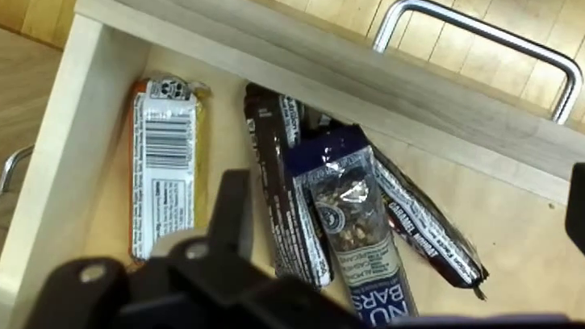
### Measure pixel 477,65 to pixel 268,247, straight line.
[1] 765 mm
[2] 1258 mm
[1] 765 mm

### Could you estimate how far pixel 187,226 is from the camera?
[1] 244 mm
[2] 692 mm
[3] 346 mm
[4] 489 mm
[3] 346 mm

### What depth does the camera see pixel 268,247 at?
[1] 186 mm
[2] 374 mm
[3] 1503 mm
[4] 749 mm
[2] 374 mm

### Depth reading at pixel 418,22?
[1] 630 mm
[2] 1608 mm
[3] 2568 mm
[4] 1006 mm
[4] 1006 mm

